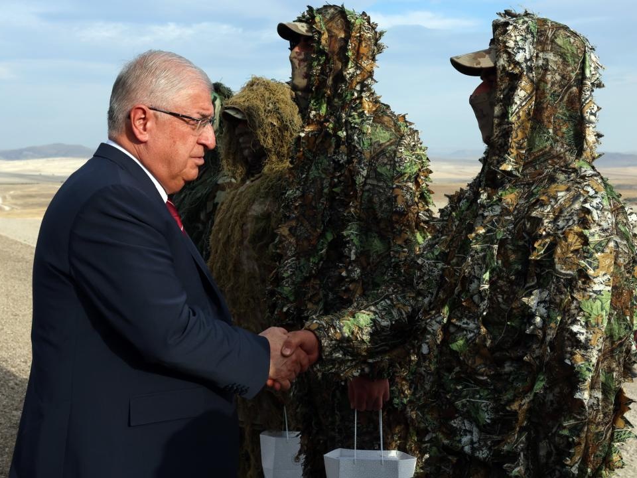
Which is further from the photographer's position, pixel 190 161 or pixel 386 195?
pixel 386 195

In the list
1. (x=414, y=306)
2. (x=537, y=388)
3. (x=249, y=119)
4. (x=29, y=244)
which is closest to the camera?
(x=537, y=388)

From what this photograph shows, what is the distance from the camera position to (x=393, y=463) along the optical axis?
8.96 ft

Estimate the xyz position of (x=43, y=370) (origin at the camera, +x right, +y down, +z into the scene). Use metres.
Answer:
(-0.78, 0.37, 2.26)

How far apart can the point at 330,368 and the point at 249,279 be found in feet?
4.21

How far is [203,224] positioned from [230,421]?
11.5ft

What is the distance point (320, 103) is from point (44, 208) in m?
42.7

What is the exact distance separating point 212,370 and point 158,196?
55cm

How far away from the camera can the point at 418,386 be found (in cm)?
258

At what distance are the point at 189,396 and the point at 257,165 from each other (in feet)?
9.34

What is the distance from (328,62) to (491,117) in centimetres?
142

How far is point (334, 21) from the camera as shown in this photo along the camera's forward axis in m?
3.88

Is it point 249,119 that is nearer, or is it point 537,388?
point 537,388

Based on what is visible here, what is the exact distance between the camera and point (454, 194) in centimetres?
286

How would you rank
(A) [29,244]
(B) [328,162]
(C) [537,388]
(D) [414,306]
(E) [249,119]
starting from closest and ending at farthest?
(C) [537,388]
(D) [414,306]
(B) [328,162]
(E) [249,119]
(A) [29,244]

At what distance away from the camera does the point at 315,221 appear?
12.2 feet

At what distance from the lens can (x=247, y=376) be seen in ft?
8.11

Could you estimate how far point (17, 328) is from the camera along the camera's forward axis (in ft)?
35.4

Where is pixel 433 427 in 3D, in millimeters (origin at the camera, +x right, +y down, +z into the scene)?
(357, 586, 2485)

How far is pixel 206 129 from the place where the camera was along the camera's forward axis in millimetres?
2560

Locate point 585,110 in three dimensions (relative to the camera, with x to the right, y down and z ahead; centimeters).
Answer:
(79, -38, 236)

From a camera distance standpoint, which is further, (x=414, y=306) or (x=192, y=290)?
(x=414, y=306)

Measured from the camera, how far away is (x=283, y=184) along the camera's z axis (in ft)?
14.1
